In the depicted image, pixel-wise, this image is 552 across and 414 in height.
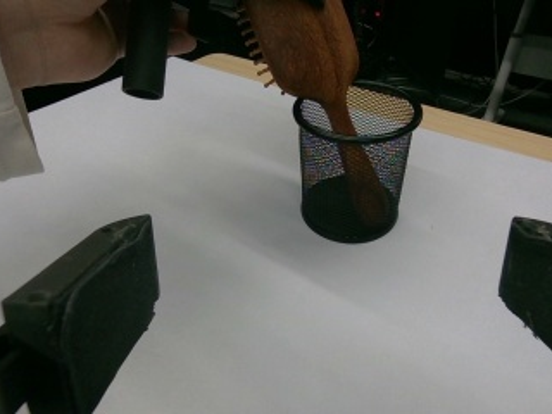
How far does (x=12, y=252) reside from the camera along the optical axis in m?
0.315

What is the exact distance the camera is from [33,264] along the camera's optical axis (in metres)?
0.303

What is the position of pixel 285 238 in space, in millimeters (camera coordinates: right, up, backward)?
(8, -26, -305)

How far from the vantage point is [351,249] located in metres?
0.291

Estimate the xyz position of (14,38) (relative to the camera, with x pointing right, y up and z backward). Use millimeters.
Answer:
(-138, 89, -204)

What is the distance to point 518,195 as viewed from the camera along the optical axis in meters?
0.322

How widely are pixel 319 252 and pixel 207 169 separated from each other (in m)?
0.158

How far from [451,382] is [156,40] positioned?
0.873 ft

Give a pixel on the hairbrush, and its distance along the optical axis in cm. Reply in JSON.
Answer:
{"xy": [309, 43], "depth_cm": 25.3}

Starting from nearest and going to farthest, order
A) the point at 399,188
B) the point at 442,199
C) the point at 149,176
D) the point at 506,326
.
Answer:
1. the point at 506,326
2. the point at 399,188
3. the point at 442,199
4. the point at 149,176

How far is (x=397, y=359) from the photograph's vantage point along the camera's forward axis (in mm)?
222

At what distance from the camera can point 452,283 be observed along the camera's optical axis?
0.259m

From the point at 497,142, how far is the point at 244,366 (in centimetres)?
37.7

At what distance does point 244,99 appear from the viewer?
502mm

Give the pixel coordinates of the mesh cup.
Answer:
(356, 173)

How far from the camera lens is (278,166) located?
382 mm

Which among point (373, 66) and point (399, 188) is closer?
point (399, 188)

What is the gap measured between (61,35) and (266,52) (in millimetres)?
123
